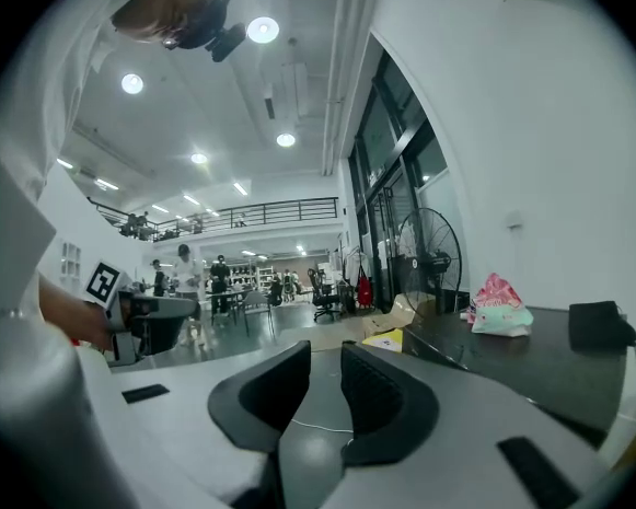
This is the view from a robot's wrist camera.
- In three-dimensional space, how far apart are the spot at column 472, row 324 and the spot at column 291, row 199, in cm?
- Approximately 637.7 cm
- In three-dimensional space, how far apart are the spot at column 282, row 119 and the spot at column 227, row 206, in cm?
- Approximately 383.5 cm
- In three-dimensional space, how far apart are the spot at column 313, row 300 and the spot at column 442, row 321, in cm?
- Approximately 339.5 cm
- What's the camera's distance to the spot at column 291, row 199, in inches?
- Approximately 241.7 in
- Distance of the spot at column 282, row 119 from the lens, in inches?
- Approximately 156.8 in
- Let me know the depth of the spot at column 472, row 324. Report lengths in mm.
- Approximately 387 mm
